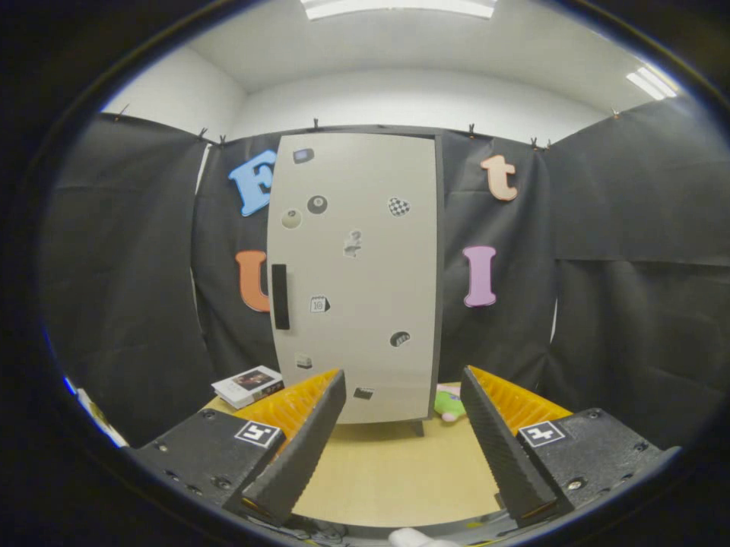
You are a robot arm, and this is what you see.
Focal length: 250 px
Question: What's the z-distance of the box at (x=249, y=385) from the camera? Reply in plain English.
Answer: Depth: 0.691 metres.

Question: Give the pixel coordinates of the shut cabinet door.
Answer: (x=353, y=281)

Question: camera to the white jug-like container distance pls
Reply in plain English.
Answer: I can't spot any white jug-like container.

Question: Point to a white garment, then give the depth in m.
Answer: There isn't a white garment in this view.

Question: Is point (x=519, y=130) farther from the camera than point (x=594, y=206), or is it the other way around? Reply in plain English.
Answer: Farther: point (x=519, y=130)

